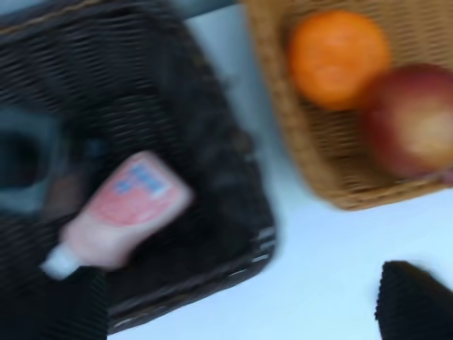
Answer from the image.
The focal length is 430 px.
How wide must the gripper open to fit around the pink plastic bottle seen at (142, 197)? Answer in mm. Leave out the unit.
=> 44
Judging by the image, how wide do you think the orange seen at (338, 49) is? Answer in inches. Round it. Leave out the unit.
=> 3
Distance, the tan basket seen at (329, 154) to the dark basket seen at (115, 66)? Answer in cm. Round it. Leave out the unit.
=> 18
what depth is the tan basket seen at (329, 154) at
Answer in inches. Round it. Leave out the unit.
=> 14
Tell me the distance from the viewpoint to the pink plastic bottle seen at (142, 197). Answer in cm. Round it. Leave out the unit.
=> 29
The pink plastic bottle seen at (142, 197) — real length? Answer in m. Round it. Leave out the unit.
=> 0.11
